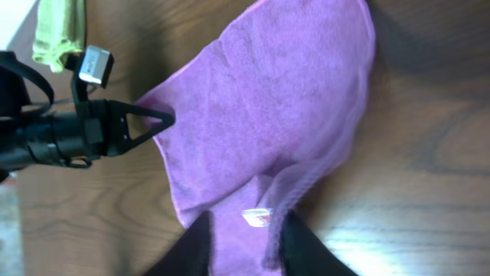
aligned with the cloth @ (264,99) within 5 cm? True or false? True.
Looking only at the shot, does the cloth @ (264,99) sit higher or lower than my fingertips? Higher.
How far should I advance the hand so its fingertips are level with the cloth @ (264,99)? 18 cm.
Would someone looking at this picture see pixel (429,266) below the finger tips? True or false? True.
